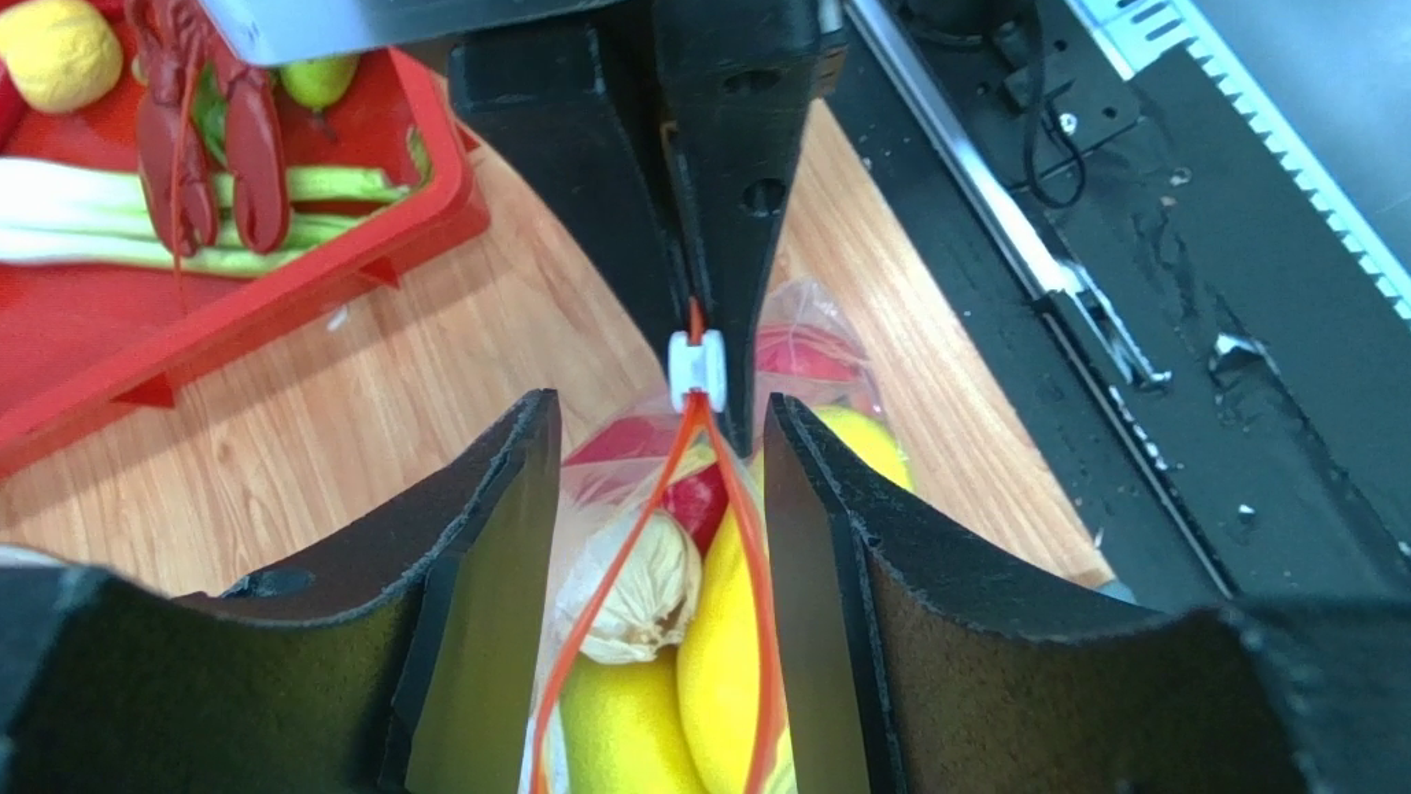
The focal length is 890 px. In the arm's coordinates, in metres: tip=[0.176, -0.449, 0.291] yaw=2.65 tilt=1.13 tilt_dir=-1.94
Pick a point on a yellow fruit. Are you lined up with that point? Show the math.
Yellow fruit: pixel (627, 748)
Going straight down, the gripper lands at: (705, 440)
Offset right in the picture ≈ -0.047 m
Offset up in the picture ≈ -0.084 m
Picture right, in the arm's axes = (cos(yaw), sin(yaw)) = (cos(2.65), sin(2.65)) = (-0.882, 0.472)
Picture up, in the arm's axes = (-sin(yaw), cos(yaw)) = (-0.472, -0.882)
Move = offset right × picture right + offset up × picture up = -0.047 × (-0.882, 0.472) + (-0.084) × (-0.472, -0.882) = (0.081, 0.052) m
Target = tip + move = (0.176, -0.449) + (0.081, 0.052) = (0.257, -0.397) m
Length of the move = √(0.081² + 0.052²) = 0.096 m
Lined up (within 0.02 m)? 0.096 ≥ 0.02, so no
